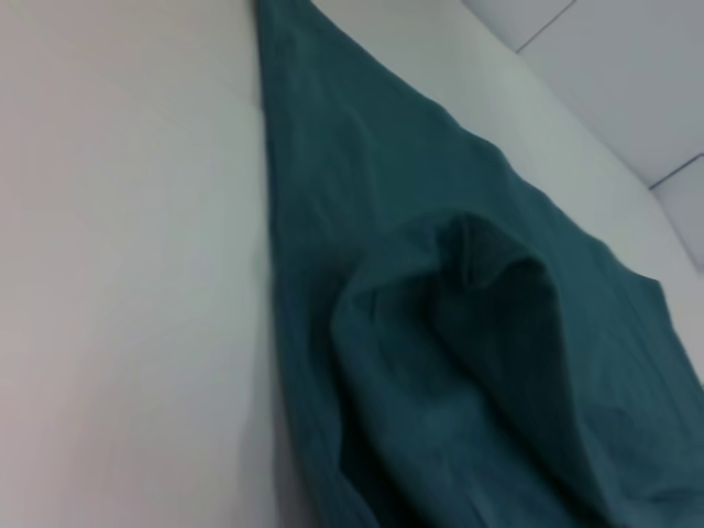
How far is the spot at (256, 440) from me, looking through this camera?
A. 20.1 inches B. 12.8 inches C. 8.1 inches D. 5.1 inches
C.
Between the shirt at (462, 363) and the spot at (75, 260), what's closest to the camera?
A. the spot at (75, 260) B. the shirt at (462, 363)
A.
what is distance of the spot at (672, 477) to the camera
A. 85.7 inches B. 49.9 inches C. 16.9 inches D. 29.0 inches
C.
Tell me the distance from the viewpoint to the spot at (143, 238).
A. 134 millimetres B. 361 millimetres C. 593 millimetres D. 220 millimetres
D.
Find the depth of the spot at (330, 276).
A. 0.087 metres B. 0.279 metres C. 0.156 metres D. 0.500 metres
B.
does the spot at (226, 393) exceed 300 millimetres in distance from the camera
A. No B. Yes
A.
